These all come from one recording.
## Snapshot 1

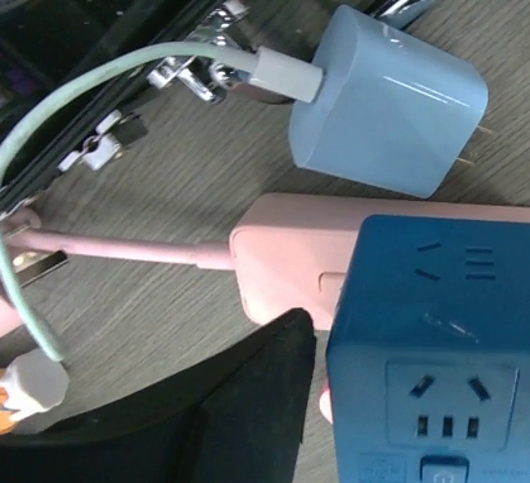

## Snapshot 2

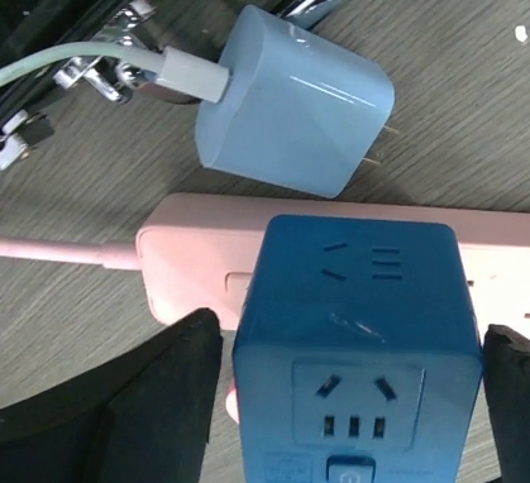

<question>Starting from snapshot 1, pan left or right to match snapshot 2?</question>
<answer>right</answer>
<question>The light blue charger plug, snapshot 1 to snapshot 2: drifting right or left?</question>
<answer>left</answer>
